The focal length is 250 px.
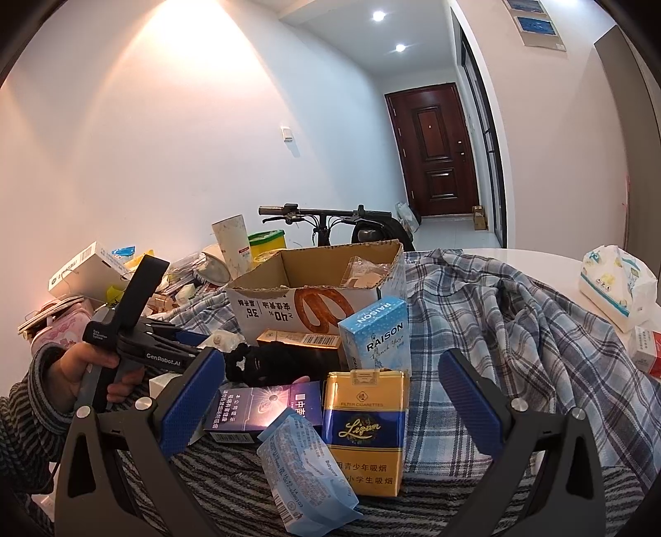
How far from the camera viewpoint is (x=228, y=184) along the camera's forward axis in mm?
1046

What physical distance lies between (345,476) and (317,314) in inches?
6.40

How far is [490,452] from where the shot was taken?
5.4 cm

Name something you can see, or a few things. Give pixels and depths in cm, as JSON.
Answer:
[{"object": "yellow carton", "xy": [363, 430], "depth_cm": 13.8}]

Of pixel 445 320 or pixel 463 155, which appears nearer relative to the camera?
pixel 445 320

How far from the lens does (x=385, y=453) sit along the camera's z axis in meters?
0.125

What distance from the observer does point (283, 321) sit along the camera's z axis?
28.9cm

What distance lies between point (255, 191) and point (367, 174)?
1614 millimetres

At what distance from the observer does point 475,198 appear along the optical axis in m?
3.329

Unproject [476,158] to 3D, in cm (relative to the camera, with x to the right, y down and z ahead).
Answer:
(213.3, -170.7, 295.9)

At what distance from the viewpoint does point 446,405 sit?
18.5 centimetres

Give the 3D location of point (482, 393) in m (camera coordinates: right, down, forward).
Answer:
(0.053, 0.040, 0.069)

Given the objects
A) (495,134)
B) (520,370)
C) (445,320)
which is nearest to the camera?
(520,370)

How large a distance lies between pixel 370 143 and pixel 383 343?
2858 millimetres

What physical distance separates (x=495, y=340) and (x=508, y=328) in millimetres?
22

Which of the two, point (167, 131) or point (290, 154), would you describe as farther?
point (290, 154)

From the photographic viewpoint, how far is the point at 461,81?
214.2 cm

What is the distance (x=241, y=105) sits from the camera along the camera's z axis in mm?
1050
